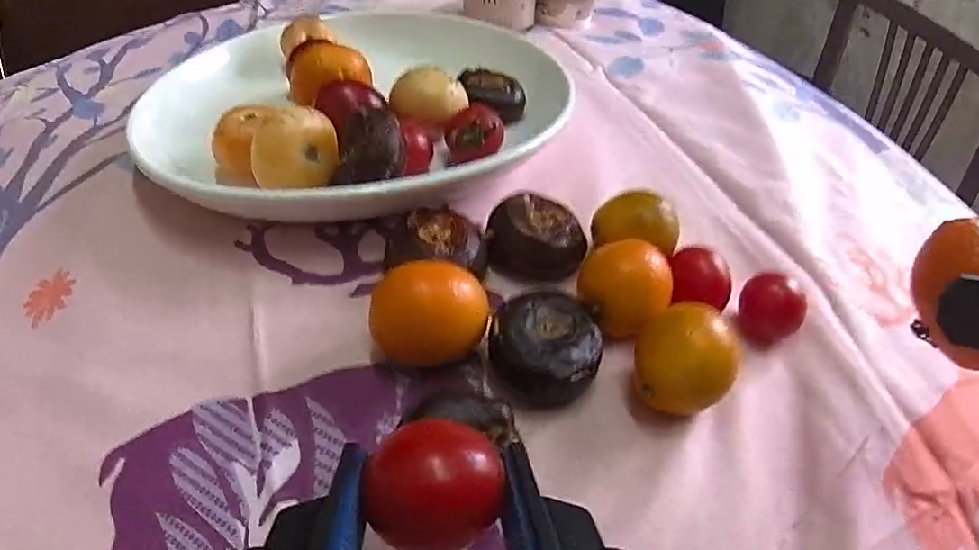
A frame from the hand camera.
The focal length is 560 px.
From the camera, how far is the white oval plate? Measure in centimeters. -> approximately 28.2 centimetres
